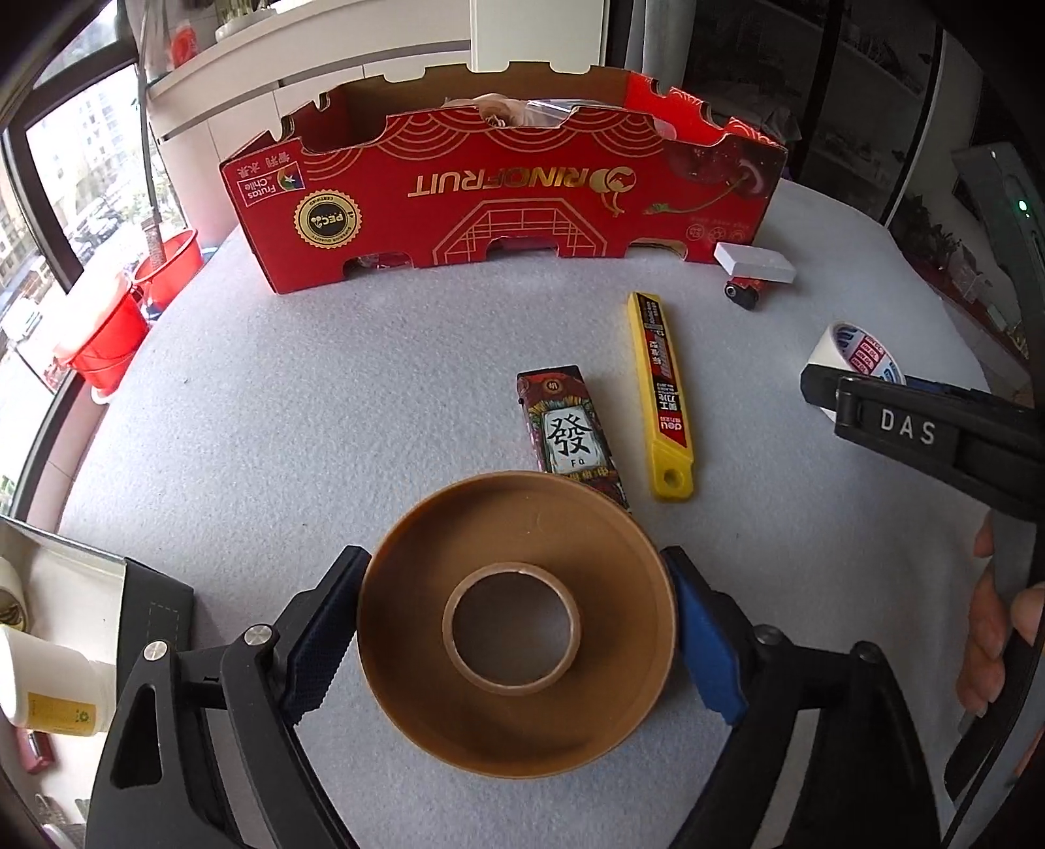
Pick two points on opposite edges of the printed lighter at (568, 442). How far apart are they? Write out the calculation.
Real size ~ 2.5 cm
Edge pixels: (536, 454), (603, 430)
Size in pixels = sqrt((603 - 536)**2 + (454 - 430)**2) = 71 px
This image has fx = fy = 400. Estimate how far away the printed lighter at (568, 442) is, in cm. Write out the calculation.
Depth = focal length * real size / size in pixels = 400 * 2.5 / 71 = 14.1 cm
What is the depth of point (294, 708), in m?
0.057
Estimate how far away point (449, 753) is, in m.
0.077
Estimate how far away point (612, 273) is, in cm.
19.5
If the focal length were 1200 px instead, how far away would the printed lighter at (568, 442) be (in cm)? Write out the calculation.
Depth = focal length * real size / size in pixels = 1200 * 2.5 / 71 = 42.3 cm
